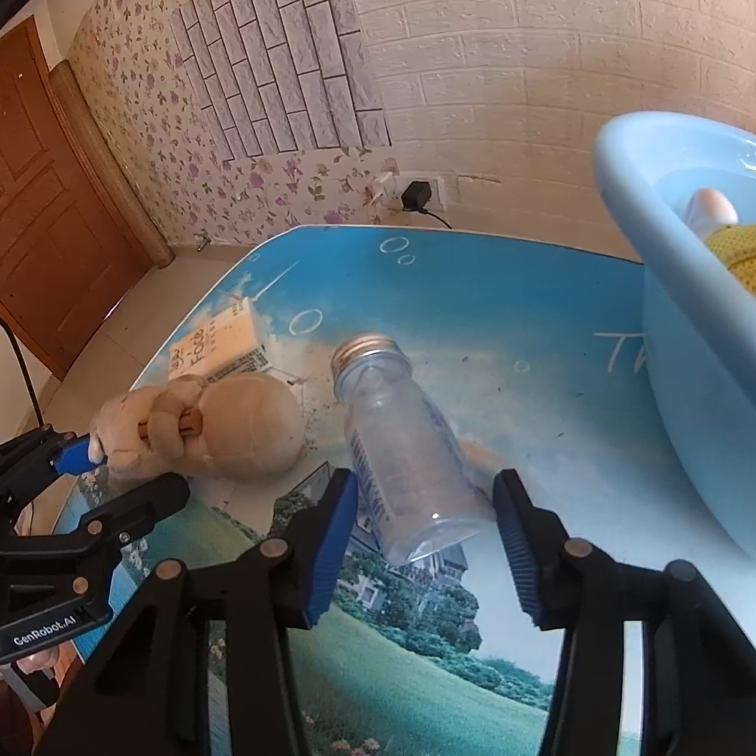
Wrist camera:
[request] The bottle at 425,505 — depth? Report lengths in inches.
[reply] It's about 4.0 inches away.
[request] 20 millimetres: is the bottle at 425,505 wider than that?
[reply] yep
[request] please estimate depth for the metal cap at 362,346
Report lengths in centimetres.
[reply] Looks like 14.0 centimetres.
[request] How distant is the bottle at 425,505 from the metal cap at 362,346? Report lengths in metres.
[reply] Somewhere around 0.067 metres.
